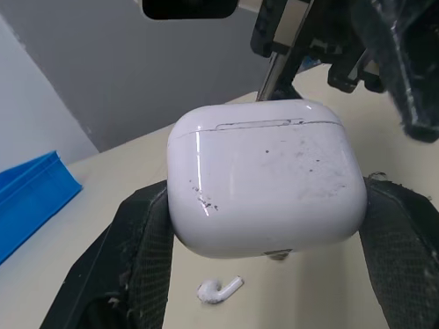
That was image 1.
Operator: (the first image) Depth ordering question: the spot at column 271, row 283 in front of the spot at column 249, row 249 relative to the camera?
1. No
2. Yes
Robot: 1. No
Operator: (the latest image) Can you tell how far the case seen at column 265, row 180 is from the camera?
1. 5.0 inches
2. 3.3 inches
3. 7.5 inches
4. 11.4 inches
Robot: 2. 3.3 inches
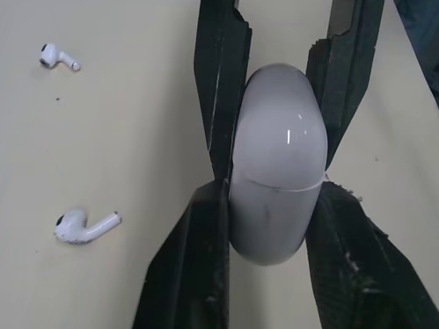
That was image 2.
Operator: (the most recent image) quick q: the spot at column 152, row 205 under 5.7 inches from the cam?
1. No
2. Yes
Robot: 1. No
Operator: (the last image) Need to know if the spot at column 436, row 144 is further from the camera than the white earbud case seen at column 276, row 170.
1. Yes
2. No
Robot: 1. Yes
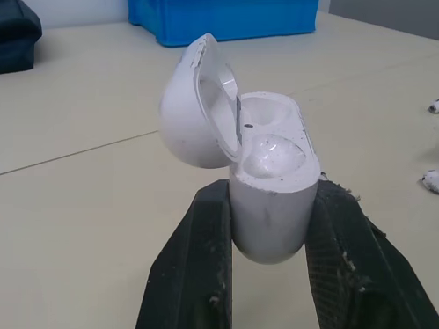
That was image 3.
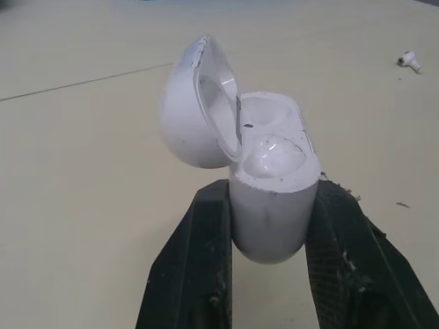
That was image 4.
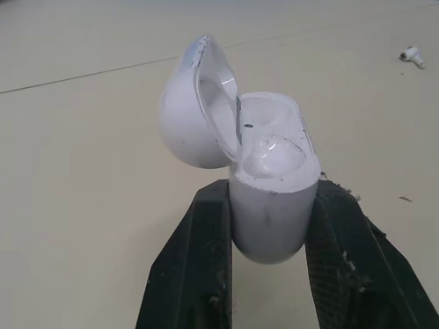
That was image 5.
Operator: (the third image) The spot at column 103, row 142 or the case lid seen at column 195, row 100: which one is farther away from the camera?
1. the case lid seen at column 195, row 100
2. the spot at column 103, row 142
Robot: 2. the spot at column 103, row 142
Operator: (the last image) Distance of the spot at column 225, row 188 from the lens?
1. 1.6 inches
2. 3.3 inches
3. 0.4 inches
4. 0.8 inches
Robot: 2. 3.3 inches
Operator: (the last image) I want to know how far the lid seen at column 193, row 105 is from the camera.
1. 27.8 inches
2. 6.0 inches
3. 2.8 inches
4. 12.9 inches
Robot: 3. 2.8 inches
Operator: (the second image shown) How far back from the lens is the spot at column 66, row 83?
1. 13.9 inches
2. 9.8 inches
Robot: 2. 9.8 inches
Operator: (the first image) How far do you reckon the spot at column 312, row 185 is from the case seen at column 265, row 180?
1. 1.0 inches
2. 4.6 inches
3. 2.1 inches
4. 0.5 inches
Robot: 4. 0.5 inches
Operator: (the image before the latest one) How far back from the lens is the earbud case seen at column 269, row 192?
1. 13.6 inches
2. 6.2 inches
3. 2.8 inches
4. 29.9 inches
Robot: 3. 2.8 inches
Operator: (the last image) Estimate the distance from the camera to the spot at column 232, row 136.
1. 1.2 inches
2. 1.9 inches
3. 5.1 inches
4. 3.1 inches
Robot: 4. 3.1 inches
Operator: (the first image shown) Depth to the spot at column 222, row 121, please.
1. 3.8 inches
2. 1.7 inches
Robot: 1. 3.8 inches
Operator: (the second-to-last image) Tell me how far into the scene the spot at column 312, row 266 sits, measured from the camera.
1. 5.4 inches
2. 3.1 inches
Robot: 2. 3.1 inches
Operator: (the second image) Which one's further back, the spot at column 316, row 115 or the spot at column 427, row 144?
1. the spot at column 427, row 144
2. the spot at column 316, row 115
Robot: 1. the spot at column 427, row 144
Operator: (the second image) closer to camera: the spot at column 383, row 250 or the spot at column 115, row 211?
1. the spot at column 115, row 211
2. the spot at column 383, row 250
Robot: 2. the spot at column 383, row 250
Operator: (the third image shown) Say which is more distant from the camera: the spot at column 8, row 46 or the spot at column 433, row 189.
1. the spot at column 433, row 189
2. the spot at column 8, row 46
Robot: 2. the spot at column 8, row 46
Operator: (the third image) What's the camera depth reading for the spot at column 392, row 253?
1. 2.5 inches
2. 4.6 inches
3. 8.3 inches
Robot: 1. 2.5 inches
